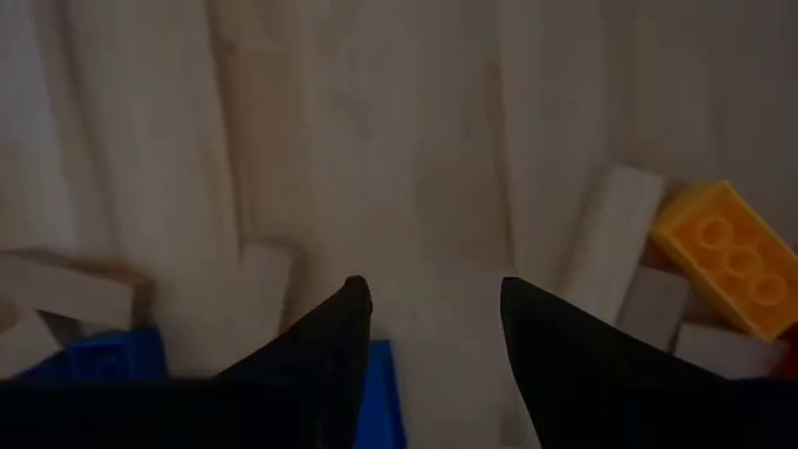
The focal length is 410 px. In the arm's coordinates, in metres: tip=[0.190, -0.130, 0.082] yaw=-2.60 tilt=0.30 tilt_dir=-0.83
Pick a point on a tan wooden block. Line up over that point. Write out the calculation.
Tan wooden block: pixel (609, 235)
Spot straight below the gripper: (434, 257)
Offset right in the image: about 0.084 m
Offset up in the image: about 0.011 m
Image right, in the arm's axes = (cos(yaw), sin(yaw)) = (cos(-2.60), sin(-2.60)) = (-0.857, -0.516)
Image up, in the arm's axes = (-sin(yaw), cos(yaw)) = (0.516, -0.857)
Move = offset right * image right + offset up * image up = 0.084 * (-0.857, -0.516) + 0.011 * (0.516, -0.857) = (-0.066, -0.053) m
New position = tip + move = (0.190, -0.130) + (-0.066, -0.053) = (0.124, -0.183) m
Length of the move = sqrt((-0.066)^2 + (-0.053)^2) = 0.085 m
Lined up before the move (within 0.02 m)? 0.085 >= 0.02, so no
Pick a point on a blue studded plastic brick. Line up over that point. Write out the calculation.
Blue studded plastic brick: pixel (382, 398)
Spot straight below the gripper: (434, 257)
Offset right in the image: about -0.024 m
Offset up in the image: about -0.063 m
Image right, in the arm's axes = (cos(yaw), sin(yaw)) = (cos(-2.60), sin(-2.60)) = (-0.857, -0.516)
Image up, in the arm's axes = (-sin(yaw), cos(yaw)) = (0.516, -0.857)
Move = offset right * image right + offset up * image up = -0.024 * (-0.857, -0.516) + (-0.063) * (0.516, -0.857) = (-0.012, 0.066) m
New position = tip + move = (0.190, -0.130) + (-0.012, 0.066) = (0.178, -0.064) m
Length of the move = sqrt((-0.012)^2 + 0.066^2) = 0.067 m
Lined up before the move (within 0.02 m)? 0.067 >= 0.02, so no
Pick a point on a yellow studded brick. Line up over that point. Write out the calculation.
Yellow studded brick: pixel (728, 257)
Spot straight below the gripper: (434, 257)
Offset right in the image: about 0.126 m
Offset up in the image: about 0.004 m
Image right, in the arm's axes = (cos(yaw), sin(yaw)) = (cos(-2.60), sin(-2.60)) = (-0.857, -0.516)
Image up, in the arm's axes = (-sin(yaw), cos(yaw)) = (0.516, -0.857)
Move = offset right * image right + offset up * image up = 0.126 * (-0.857, -0.516) + 0.004 * (0.516, -0.857) = (-0.106, -0.068) m
New position = tip + move = (0.190, -0.130) + (-0.106, -0.068) = (0.084, -0.198) m
Length of the move = sqrt((-0.106)^2 + (-0.068)^2) = 0.126 m
Lined up before the move (within 0.02 m)? 0.126 >= 0.02, so no
